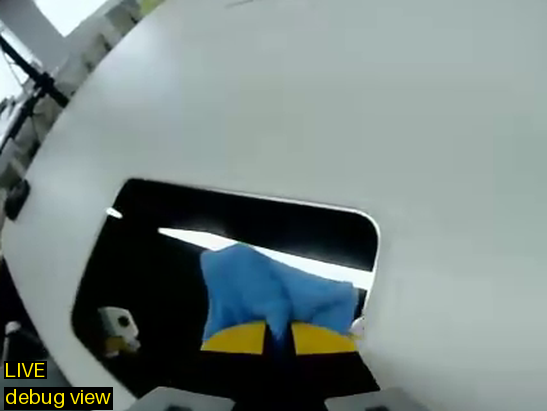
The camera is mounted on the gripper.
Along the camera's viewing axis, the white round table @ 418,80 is 17.4 cm out.
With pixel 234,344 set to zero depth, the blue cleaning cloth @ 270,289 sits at 2.3 cm.
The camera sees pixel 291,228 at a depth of 15.2 cm.
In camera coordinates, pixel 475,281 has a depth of 10.7 cm.
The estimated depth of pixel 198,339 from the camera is 14.0 cm.
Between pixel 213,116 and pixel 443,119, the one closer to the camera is pixel 443,119.
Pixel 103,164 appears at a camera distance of 27.9 cm.
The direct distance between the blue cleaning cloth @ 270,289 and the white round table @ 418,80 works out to 18.6 cm.
